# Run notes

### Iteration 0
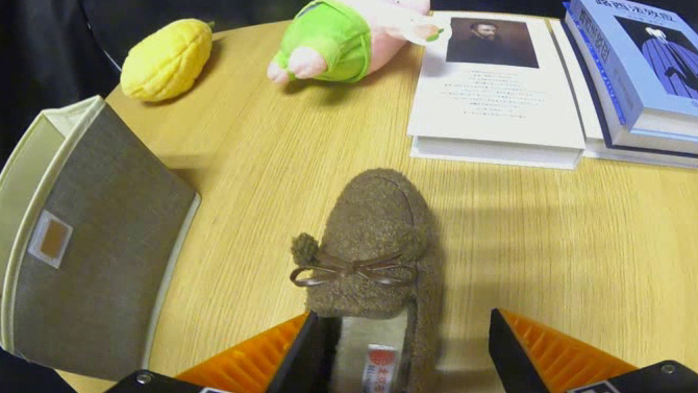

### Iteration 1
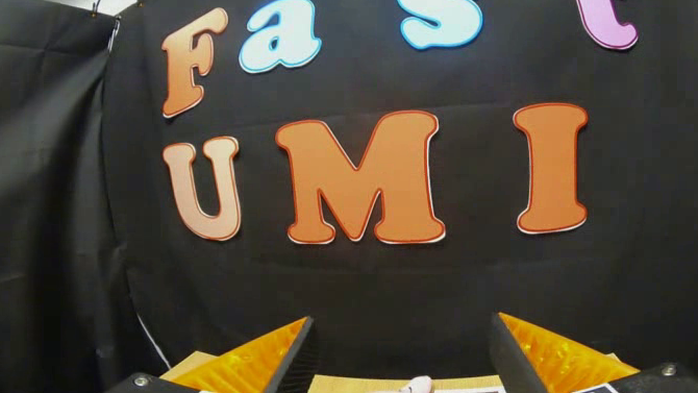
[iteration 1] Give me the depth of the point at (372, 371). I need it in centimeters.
74.6

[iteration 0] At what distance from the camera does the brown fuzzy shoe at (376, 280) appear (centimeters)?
17.2

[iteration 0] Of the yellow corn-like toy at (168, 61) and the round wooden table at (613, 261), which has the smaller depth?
round wooden table

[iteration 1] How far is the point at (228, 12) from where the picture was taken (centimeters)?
79.4

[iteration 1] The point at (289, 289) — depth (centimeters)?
79.2

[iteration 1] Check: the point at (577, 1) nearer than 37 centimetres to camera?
No.

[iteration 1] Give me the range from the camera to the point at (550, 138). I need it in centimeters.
58.3

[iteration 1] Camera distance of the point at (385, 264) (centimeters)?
71.0

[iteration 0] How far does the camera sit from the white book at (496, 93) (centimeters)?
28.6

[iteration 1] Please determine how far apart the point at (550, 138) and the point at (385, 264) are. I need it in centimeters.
45.5

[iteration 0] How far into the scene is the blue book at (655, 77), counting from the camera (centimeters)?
17.5

